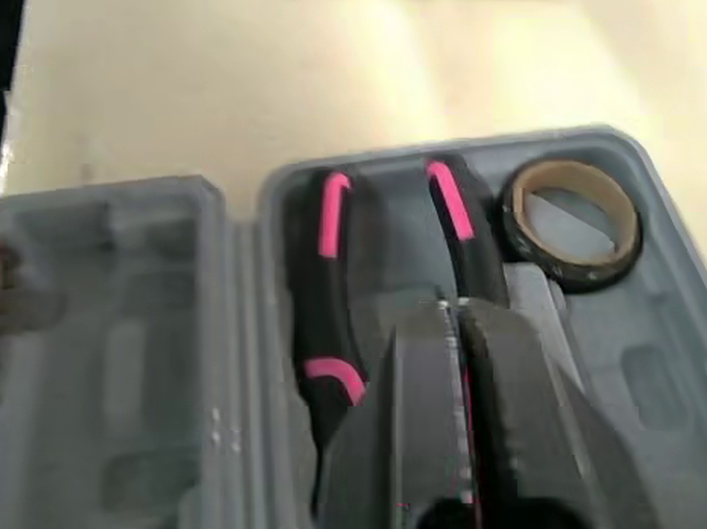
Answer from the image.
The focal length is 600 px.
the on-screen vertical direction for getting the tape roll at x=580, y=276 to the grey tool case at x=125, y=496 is down
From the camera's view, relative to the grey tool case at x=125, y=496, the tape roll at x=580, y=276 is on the right.
